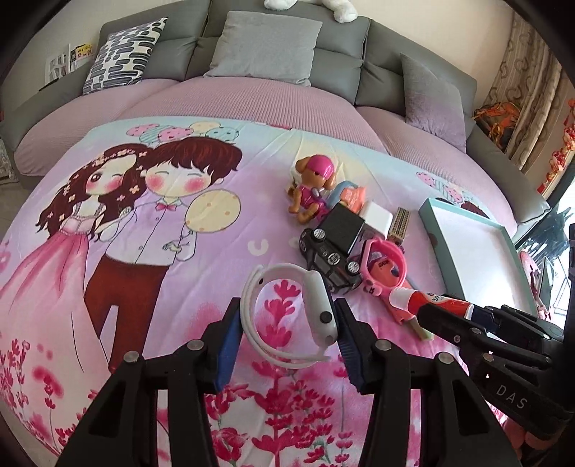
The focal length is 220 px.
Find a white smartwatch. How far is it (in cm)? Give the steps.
Location: (316, 309)
Opposite edges: (242, 328), (330, 302)
Size in the image = sqrt((330 - 242)^2 + (328 - 302)^2) = 92 px
Actual size: about 4.6 cm
Depth = focal length * actual size / size in the image = 220 * 4.6 / 92 = 11.0 cm
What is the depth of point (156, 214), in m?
0.213
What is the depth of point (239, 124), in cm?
36.5
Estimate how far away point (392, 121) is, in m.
0.667
